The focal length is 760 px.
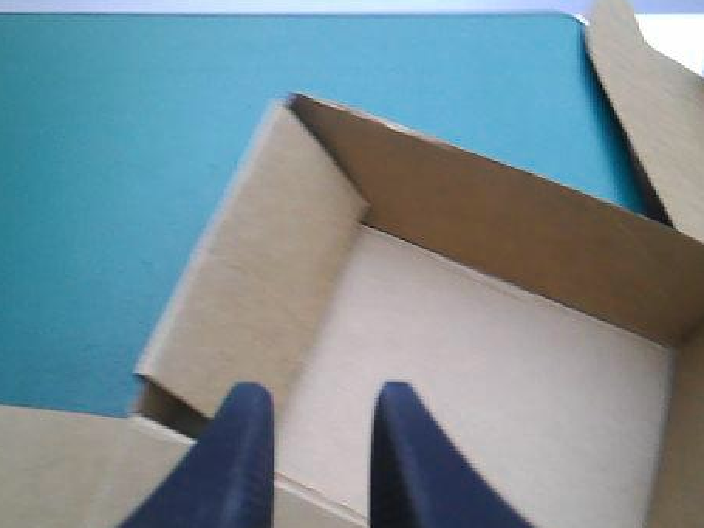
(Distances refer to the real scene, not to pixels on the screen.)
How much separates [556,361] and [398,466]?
0.437 metres

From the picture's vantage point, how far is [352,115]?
0.438 meters

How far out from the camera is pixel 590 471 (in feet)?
1.590

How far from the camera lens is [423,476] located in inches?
3.57

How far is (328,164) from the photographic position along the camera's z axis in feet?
1.575

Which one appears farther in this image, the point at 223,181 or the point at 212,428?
the point at 223,181

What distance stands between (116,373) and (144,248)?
0.087m

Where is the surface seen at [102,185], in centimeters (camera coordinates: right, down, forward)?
(-17.4, -5.5, 52.6)

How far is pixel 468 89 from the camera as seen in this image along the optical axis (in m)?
0.588

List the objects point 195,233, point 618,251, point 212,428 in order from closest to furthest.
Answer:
point 212,428 < point 618,251 < point 195,233

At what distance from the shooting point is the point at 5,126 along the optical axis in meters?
0.538

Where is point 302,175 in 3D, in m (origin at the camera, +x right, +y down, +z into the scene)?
(-0.030, -0.053, 0.455)

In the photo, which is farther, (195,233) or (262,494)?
(195,233)

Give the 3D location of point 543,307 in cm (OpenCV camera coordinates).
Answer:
(12.9, 2.9, 52.5)

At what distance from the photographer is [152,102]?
1.830 feet

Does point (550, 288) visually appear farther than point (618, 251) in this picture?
Yes

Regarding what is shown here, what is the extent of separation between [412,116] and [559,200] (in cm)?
17.1

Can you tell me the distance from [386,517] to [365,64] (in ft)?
1.708

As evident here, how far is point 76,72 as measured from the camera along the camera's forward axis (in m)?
0.563

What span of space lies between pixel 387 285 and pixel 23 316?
0.237 m

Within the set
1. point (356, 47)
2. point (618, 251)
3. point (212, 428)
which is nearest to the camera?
point (212, 428)

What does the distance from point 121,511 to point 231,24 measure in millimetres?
392

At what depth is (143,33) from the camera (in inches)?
23.00
